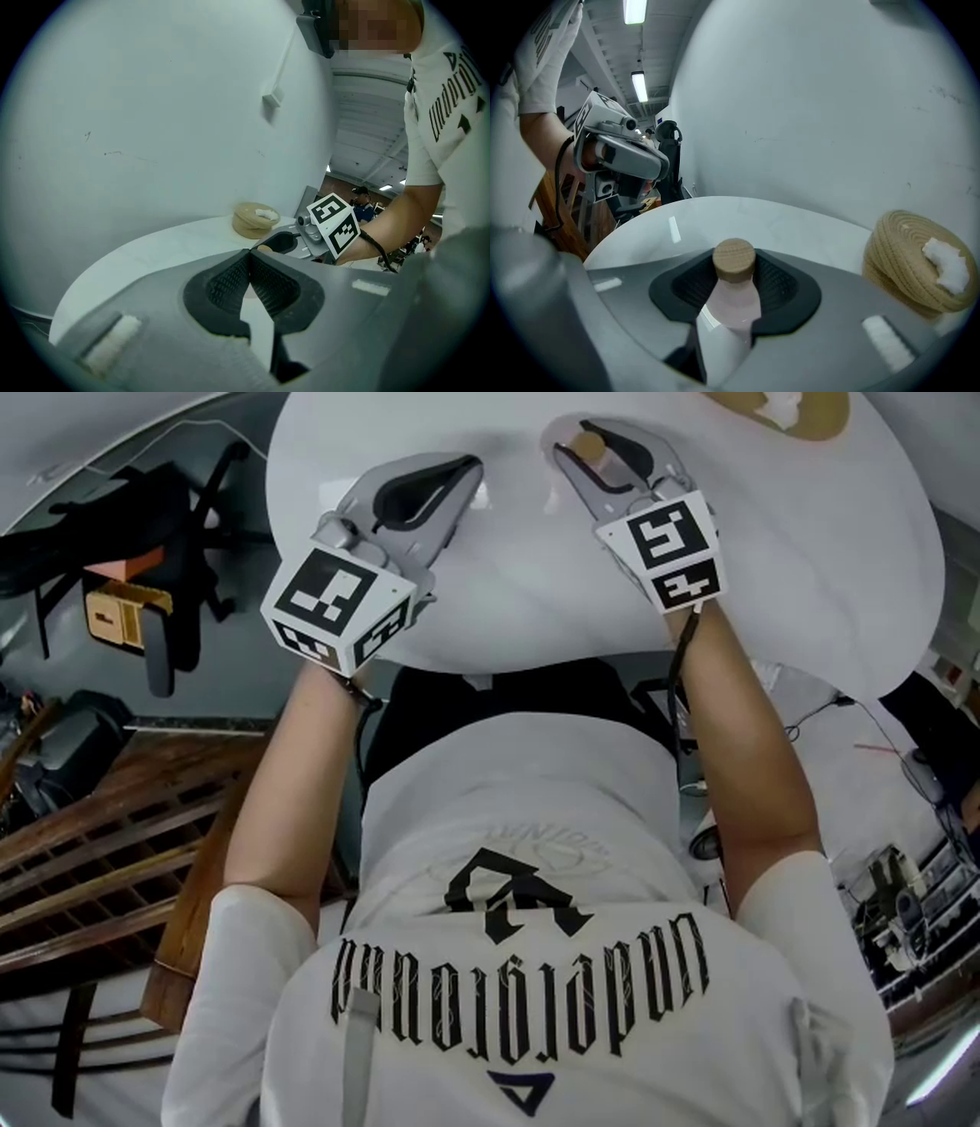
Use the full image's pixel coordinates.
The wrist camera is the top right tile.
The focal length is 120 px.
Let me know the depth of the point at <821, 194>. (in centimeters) 27.1 cm.
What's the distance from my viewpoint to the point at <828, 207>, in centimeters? 26.1 cm.
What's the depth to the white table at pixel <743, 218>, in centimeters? 28.5 cm.
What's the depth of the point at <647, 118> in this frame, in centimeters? 306.2 cm.
